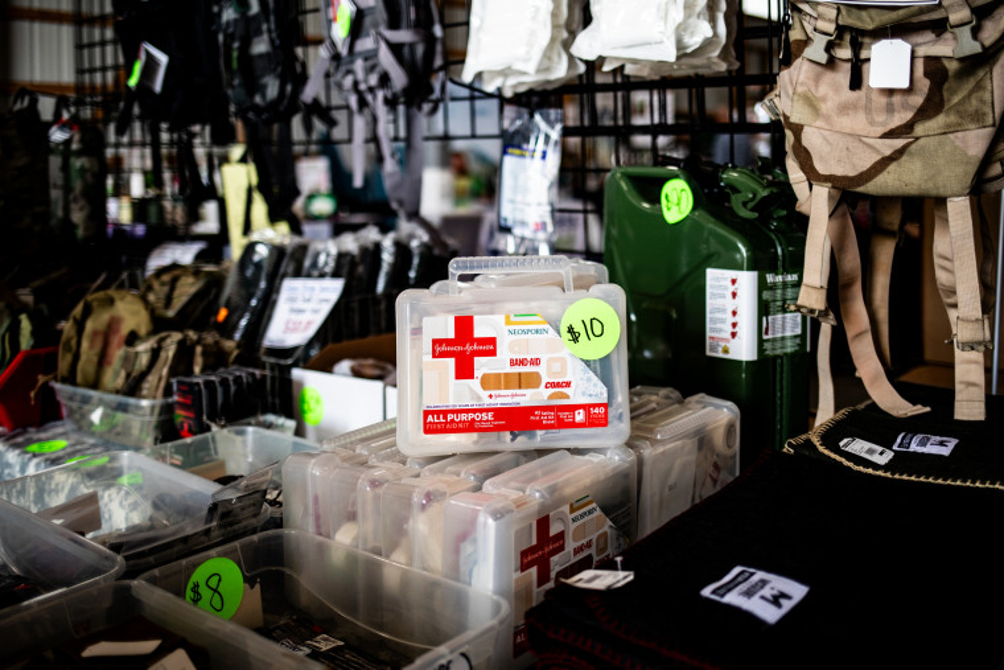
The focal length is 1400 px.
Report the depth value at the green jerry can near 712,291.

Approximately 1.90 m

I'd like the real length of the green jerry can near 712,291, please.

Approximately 0.42 m

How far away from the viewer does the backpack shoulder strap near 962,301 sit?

Approximately 1.79 m

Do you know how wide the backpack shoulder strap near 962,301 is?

Approximately 0.05 m

